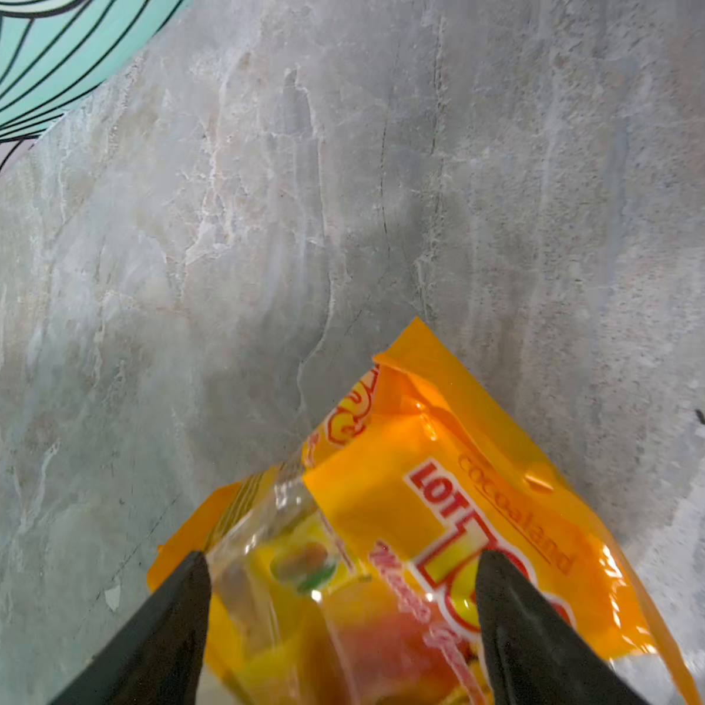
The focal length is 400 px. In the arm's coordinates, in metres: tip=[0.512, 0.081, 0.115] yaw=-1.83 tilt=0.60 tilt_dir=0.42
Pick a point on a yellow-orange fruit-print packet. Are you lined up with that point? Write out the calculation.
Yellow-orange fruit-print packet: pixel (339, 561)
Spot straight below the gripper: (421, 456)
Gap right in the image ~ -0.009 m
Gap up in the image ~ -0.011 m
Image right, in the arm's axes = (cos(yaw), sin(yaw)) = (cos(-1.83), sin(-1.83)) = (-0.256, -0.967)
Image up, in the arm's axes = (-sin(yaw), cos(yaw)) = (0.967, -0.256)
Move = gap right * image right + gap up * image up = -0.009 * (-0.256, -0.967) + (-0.011) * (0.967, -0.256) = (-0.008, 0.012) m
New position = tip + move = (0.512, 0.081) + (-0.008, 0.012) = (0.504, 0.093) m
Distance to move = sqrt((-0.008)**2 + 0.012**2) = 0.014 m
Lined up (within 0.02 m)? 0.014 < 0.02, so yes
